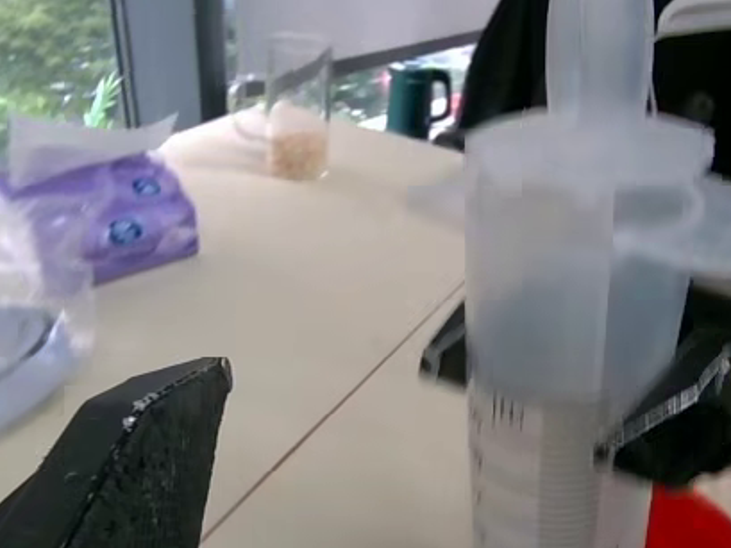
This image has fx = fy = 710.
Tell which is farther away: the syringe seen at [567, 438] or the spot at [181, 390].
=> The syringe seen at [567, 438]
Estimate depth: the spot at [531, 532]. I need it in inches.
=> Around 5.4 inches
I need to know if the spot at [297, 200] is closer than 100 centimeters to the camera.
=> Yes
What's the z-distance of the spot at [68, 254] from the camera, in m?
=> Around 0.428 meters
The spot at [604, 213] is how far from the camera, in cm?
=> Around 10.2 centimeters
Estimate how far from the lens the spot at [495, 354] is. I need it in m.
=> Around 0.125 meters
